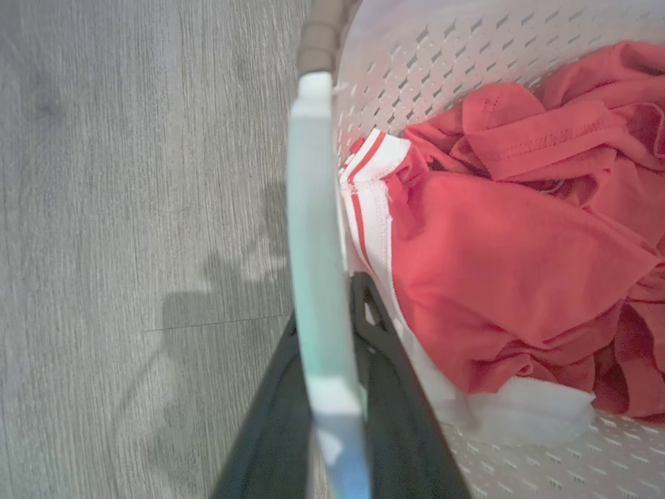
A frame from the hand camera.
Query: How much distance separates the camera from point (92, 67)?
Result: Roughly 9.5 inches.
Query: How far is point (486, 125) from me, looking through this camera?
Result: Roughly 6.6 inches.
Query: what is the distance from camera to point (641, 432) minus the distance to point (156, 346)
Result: Roughly -2.8 inches.
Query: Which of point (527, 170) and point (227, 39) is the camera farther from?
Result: Point (227, 39).
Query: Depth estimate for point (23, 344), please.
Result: Roughly 9.2 inches.
